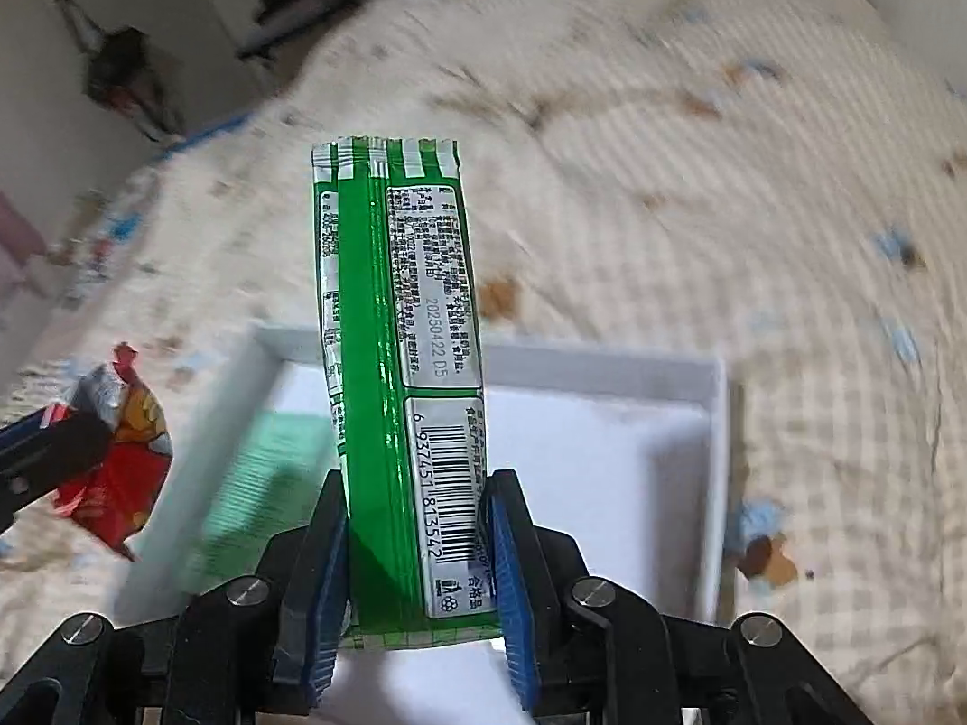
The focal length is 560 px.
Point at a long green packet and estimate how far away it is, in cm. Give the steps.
Position in the image: (400, 357)
Endpoints: (328, 396), (483, 383)
Apparent span = sqrt((483 - 328)**2 + (396 - 383)**2) = 156 px
Physical span ~ 3.4 cm
Depth = focal length * physical span / apparent span = 560 * 3.4 / 156 = 12.2 cm
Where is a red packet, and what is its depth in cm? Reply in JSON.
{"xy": [124, 457], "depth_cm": 16.7}
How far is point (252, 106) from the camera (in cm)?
253.8
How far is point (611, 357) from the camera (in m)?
0.248
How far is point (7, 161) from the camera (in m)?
1.381
